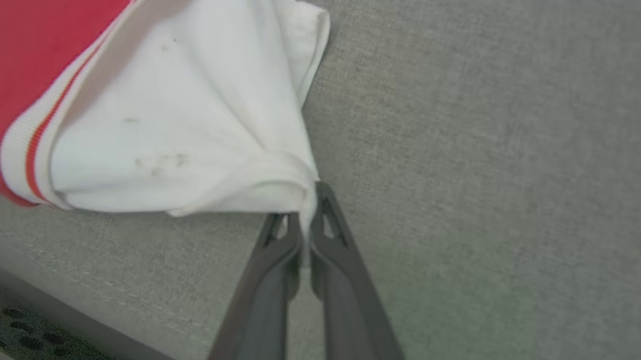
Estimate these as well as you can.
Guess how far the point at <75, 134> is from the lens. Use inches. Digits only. 5.0
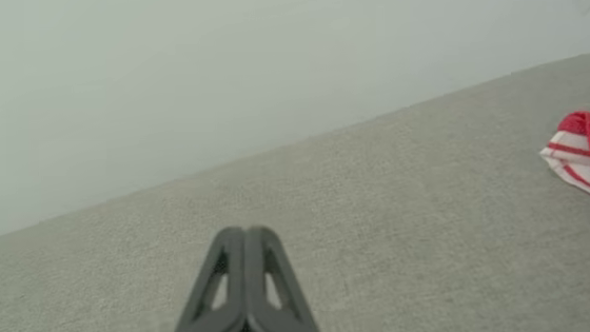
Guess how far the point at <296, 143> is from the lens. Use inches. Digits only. 18.8
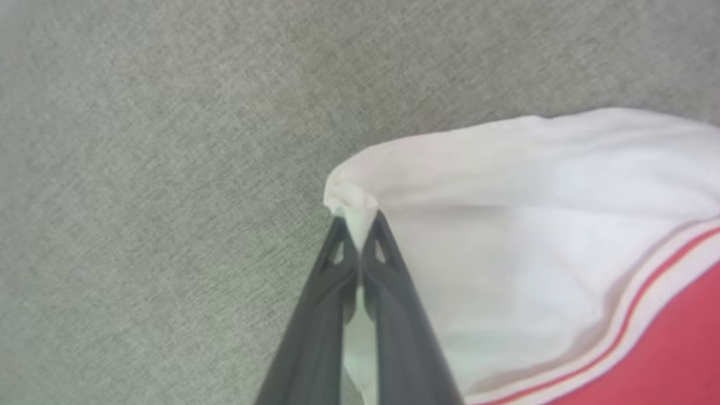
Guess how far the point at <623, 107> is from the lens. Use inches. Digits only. 4.1
